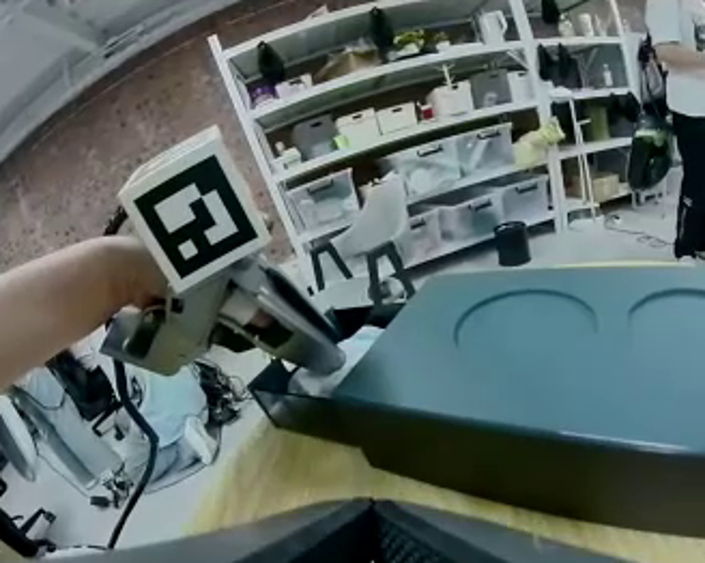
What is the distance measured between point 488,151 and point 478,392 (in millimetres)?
2393

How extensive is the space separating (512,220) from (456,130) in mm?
828

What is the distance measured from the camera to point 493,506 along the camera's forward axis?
5.45 inches

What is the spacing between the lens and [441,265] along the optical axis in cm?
243.6

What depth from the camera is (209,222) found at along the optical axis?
169 millimetres

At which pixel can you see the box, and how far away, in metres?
(605,394), 0.106 metres

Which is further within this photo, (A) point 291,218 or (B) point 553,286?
(A) point 291,218

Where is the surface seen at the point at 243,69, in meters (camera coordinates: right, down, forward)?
(-0.755, -1.489, 2.095)

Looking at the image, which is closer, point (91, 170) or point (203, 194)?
point (203, 194)

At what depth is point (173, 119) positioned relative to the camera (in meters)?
2.455

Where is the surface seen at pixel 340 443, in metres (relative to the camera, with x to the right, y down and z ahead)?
(-0.010, 0.120, 0.222)

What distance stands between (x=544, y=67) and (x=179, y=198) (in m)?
2.720

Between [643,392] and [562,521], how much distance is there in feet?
0.260

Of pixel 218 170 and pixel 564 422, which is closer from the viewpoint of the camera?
pixel 564 422

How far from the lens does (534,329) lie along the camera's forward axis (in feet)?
0.533

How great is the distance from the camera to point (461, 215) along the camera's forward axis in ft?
7.086

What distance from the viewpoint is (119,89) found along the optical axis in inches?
91.22

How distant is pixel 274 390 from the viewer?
0.861 feet
